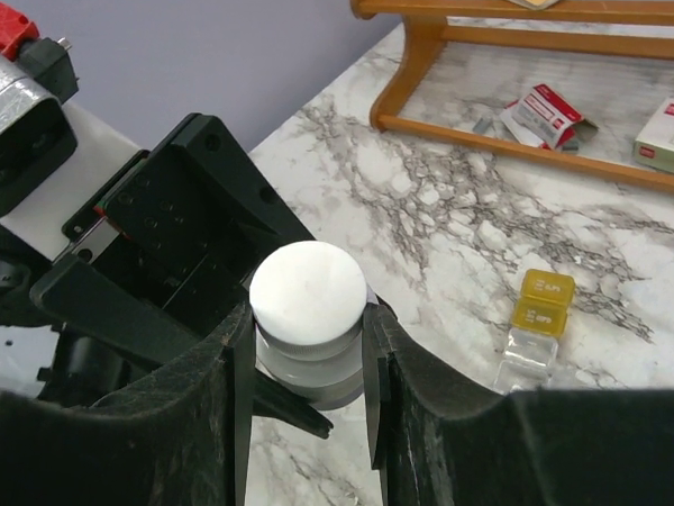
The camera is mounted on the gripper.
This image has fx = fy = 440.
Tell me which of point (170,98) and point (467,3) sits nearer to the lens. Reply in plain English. Pretty sure it's point (467,3).
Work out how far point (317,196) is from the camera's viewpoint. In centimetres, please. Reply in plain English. It's about 58.6 centimeters away.
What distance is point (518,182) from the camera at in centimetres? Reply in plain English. That's 47.8 centimeters.
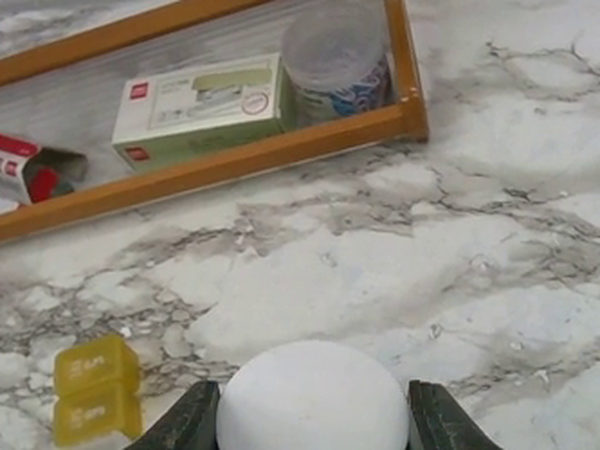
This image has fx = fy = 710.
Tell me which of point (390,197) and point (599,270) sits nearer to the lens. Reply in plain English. Pretty sure it's point (599,270).
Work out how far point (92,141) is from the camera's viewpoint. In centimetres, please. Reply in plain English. It's about 53.4 centimeters away.
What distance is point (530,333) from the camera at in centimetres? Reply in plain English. That's 33.5 centimeters.
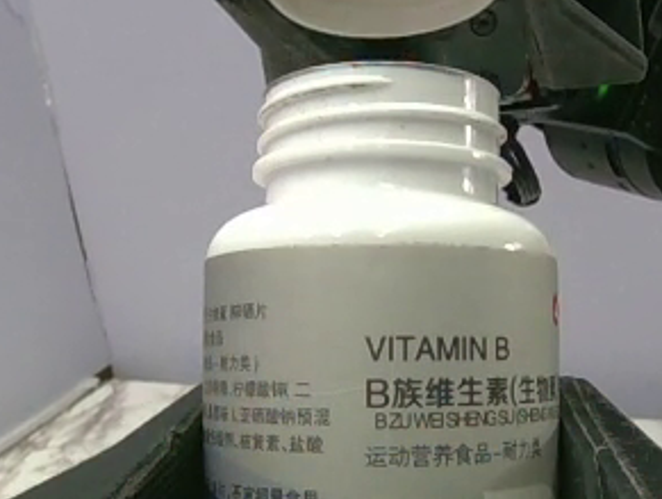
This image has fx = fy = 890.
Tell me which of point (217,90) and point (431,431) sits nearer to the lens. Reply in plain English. Pretty sure it's point (431,431).
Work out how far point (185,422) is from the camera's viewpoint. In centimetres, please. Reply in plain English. It's about 12.1 centimeters away.
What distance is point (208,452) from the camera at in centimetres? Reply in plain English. That's 11.8 centimeters.
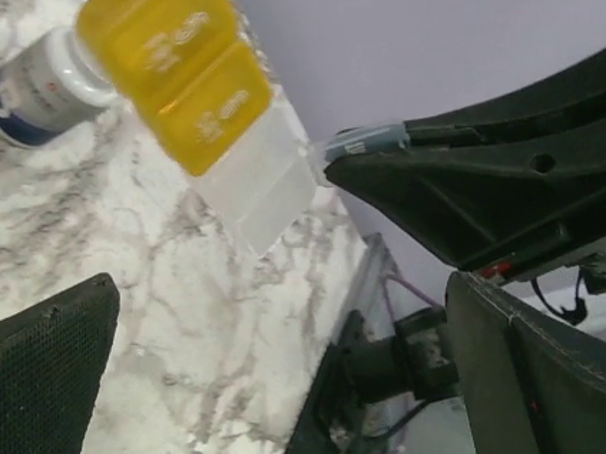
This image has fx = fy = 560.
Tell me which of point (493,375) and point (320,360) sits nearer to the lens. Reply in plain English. Pretty sure it's point (493,375).
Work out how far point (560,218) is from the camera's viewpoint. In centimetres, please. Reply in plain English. It's about 22.2 centimeters away.
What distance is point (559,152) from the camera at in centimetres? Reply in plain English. That's 20.6 centimeters.
